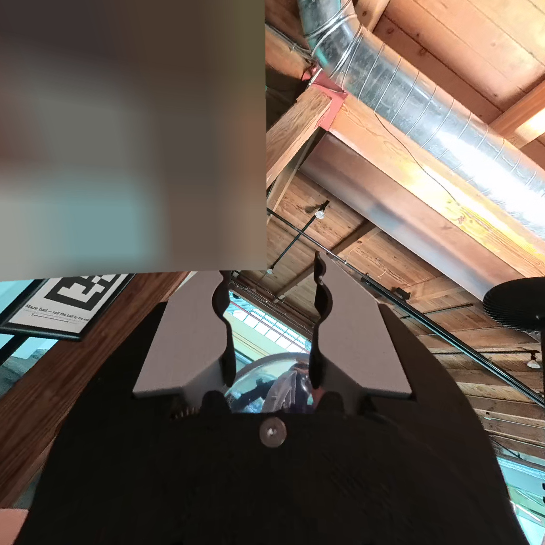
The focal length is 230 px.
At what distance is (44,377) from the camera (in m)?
0.655

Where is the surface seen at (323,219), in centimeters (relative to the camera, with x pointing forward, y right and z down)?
(333.2, 73.8, -77.5)

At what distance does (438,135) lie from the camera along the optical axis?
1305 millimetres

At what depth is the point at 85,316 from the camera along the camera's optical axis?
2.142 ft

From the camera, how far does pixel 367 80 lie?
1.265m

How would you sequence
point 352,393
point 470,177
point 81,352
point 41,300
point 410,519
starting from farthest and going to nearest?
point 470,177
point 81,352
point 41,300
point 352,393
point 410,519

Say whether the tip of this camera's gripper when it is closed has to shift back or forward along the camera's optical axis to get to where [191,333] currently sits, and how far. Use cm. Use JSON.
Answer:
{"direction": "back", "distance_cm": 7.5}

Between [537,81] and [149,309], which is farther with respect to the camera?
[537,81]

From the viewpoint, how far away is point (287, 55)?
1595 millimetres

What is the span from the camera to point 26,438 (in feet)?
1.974

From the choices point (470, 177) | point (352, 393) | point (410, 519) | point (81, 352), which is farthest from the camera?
point (470, 177)

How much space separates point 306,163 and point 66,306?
1.571 metres

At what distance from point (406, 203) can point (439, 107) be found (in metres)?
0.788

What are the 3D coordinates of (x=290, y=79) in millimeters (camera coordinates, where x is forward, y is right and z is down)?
(1651, 132, -1397)

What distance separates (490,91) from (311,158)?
1.353 meters

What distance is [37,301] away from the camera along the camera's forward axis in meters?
0.511

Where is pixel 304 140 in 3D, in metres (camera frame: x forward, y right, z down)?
(1.513, 0.211, -0.876)

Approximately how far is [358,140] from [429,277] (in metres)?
2.396

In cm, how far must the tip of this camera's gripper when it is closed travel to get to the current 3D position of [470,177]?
184.5

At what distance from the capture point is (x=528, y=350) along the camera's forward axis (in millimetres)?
3395

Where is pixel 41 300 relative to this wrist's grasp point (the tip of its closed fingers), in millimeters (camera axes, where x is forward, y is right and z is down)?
(366, -524, 77)

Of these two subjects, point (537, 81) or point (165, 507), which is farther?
point (537, 81)

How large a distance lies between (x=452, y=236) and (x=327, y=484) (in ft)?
8.232

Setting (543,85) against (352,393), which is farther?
(543,85)

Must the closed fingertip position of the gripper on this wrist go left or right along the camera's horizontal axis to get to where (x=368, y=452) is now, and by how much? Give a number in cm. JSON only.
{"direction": "right", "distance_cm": 1.9}

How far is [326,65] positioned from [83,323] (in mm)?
1713

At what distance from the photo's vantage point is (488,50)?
4.907 ft
